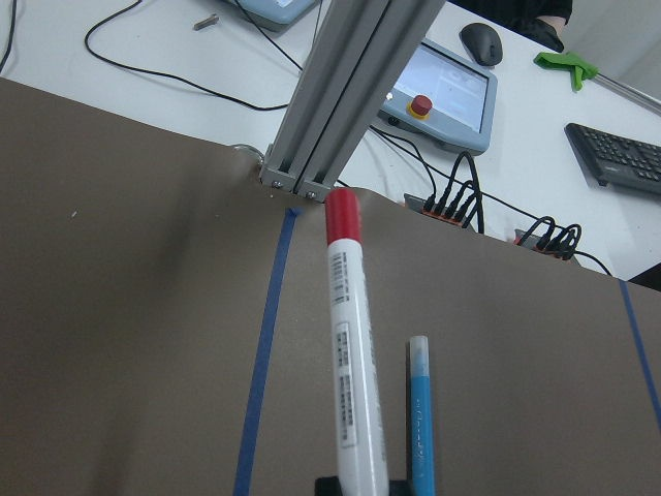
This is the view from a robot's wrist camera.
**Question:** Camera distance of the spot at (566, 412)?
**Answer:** 43 cm

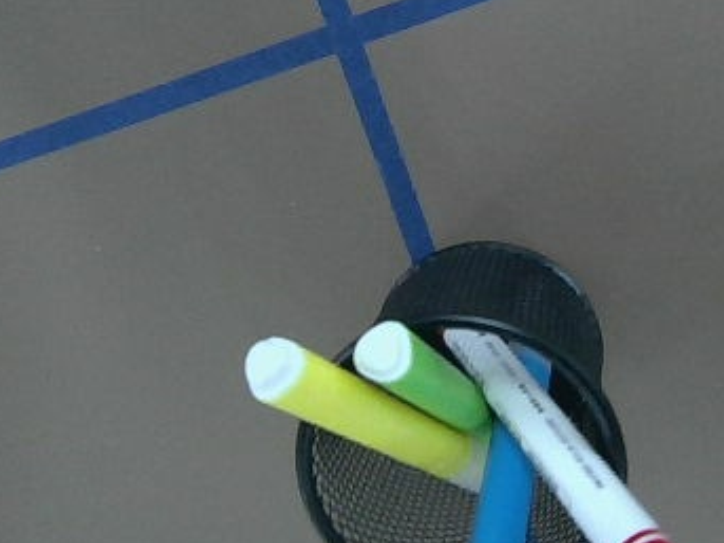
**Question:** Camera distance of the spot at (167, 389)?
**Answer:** 39 cm

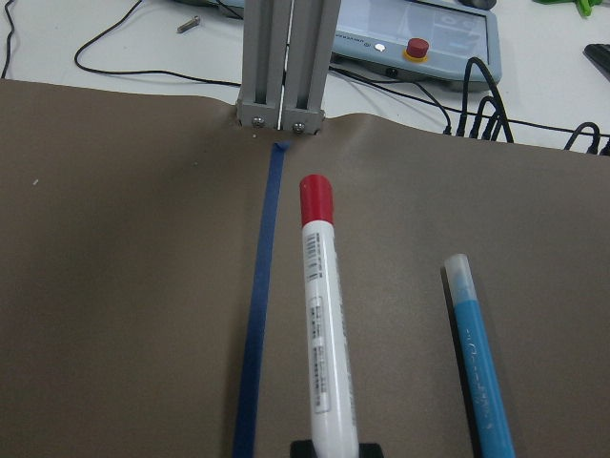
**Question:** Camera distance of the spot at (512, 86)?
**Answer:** 67 cm

